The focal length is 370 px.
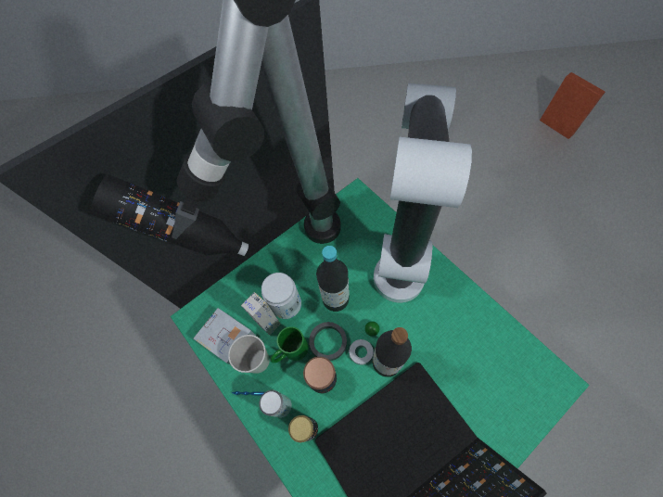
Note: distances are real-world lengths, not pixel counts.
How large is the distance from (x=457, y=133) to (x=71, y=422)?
106.96 inches

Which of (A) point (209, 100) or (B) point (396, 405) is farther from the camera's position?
(B) point (396, 405)

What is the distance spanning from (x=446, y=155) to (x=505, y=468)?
2.116 ft

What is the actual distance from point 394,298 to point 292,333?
0.949 ft

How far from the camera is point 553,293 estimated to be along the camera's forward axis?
192.9 cm

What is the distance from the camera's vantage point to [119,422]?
5.787 feet

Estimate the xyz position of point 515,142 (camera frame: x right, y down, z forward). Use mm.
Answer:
(1191, -684, 2392)

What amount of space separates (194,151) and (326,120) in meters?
0.610

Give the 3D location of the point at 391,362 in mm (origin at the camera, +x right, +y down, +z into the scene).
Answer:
(127, 239, 764)

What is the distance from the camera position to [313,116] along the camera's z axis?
1.102m

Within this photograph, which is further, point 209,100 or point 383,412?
point 383,412

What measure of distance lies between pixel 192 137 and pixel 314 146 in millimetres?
303

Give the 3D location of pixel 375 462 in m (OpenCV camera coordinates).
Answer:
(0.102, 0.498, 0.841)

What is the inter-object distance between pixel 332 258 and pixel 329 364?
0.872 ft

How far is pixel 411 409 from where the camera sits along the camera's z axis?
2.914 feet

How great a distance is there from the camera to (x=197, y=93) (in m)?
0.584

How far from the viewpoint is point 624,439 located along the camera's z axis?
5.287ft

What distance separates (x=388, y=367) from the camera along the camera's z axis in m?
0.803

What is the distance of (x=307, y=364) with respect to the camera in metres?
0.855

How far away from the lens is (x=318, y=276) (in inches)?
33.89
